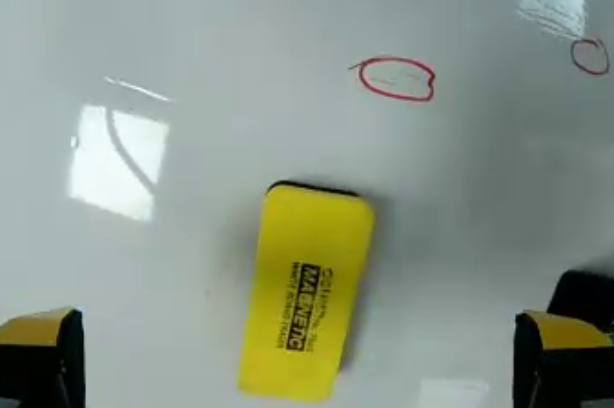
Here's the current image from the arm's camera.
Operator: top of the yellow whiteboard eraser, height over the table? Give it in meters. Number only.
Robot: 0.027
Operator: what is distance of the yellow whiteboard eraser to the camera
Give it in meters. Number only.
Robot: 0.165
